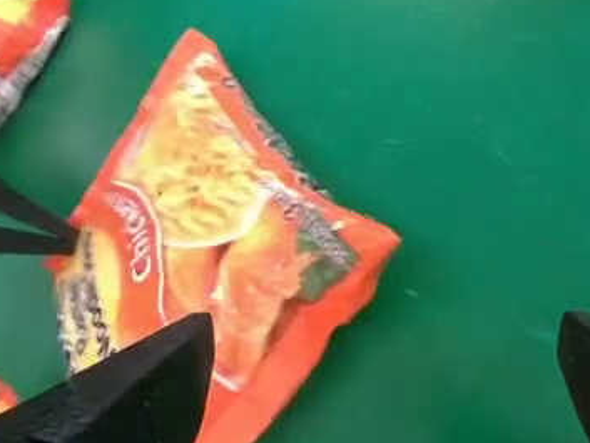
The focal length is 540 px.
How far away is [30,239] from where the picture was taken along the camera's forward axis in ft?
0.76

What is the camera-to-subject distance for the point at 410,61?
187 millimetres

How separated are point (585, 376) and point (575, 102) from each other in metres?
0.09

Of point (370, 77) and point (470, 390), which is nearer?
point (470, 390)

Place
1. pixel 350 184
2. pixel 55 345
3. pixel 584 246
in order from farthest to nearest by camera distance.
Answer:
pixel 55 345 → pixel 350 184 → pixel 584 246

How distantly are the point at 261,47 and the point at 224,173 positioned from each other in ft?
0.24

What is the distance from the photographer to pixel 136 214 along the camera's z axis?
0.21 m

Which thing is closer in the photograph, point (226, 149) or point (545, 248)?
point (545, 248)

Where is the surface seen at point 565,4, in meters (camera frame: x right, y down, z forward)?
(0.082, -0.065, 0.160)

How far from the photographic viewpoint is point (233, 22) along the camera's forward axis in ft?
0.84

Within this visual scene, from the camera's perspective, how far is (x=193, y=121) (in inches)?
8.33

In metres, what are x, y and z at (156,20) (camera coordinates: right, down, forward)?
(-0.071, -0.104, 0.296)

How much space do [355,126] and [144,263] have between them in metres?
0.09

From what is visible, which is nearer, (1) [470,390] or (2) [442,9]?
(1) [470,390]

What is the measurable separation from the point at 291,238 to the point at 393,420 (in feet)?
0.20

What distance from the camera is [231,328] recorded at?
0.17 meters

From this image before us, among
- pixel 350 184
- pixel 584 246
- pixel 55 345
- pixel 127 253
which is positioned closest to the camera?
pixel 584 246

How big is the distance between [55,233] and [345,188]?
0.13 meters

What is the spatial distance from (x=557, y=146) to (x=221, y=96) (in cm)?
12.2

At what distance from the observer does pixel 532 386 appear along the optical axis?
128 mm

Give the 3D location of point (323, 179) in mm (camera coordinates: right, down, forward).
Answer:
(10, -14, 191)

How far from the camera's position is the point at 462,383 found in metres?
0.14

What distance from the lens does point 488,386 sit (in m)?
0.13
